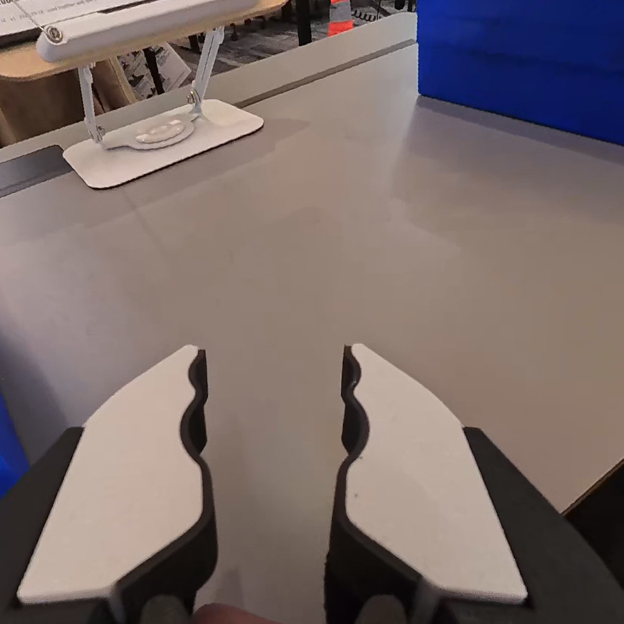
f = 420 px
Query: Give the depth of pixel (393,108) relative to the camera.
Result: Approx. 22 inches.
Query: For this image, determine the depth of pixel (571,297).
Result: Approx. 11 inches.
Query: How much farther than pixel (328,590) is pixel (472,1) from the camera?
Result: Approx. 12 inches.
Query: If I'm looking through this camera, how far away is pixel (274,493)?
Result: Approx. 7 inches.
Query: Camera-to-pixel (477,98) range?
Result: Approx. 20 inches.
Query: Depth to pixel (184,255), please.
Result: Approx. 14 inches.
